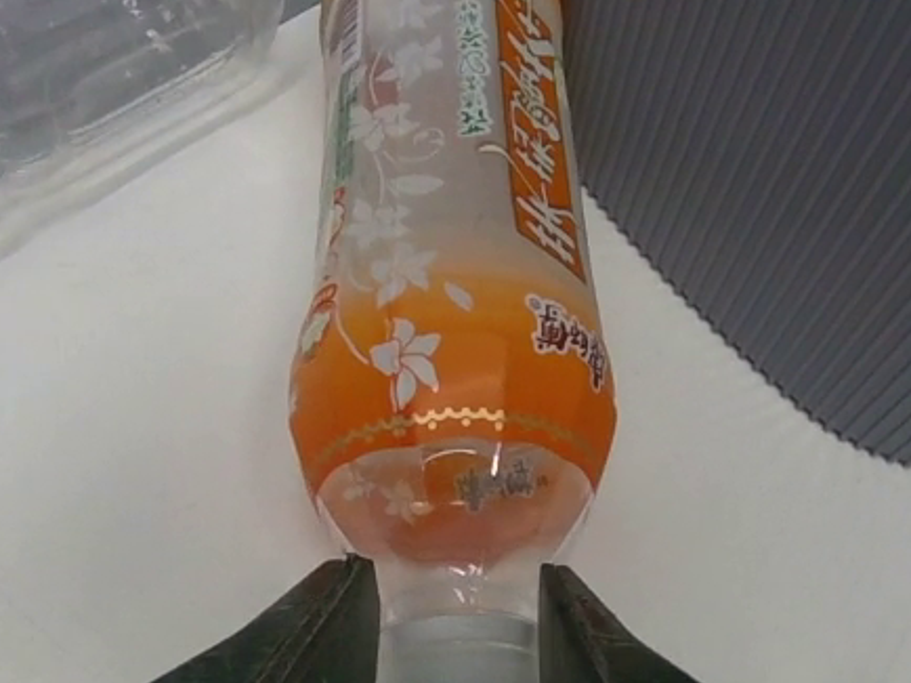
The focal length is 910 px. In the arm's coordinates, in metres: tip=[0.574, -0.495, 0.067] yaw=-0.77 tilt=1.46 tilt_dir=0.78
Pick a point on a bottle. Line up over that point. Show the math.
Bottle: pixel (454, 412)
Where the gripper would land: (449, 589)
Gap right in the picture ≈ -0.002 m
Gap up in the picture ≈ 0.023 m
Picture right, in the arm's axes = (cos(yaw), sin(yaw)) = (cos(-0.77), sin(-0.77)) = (0.718, -0.696)
Picture up, in the arm's axes = (-sin(yaw), cos(yaw)) = (0.696, 0.718)
Move = gap right * picture right + gap up * picture up = -0.002 * (0.718, -0.696) + 0.023 * (0.696, 0.718) = (0.015, 0.018) m
Target = tip + move = (0.574, -0.495) + (0.015, 0.018) = (0.589, -0.477) m
Length of the move = sqrt(0.015^2 + 0.018^2) = 0.023 m
Already lined up (within 0.02 m)? 0.023 >= 0.02, so no
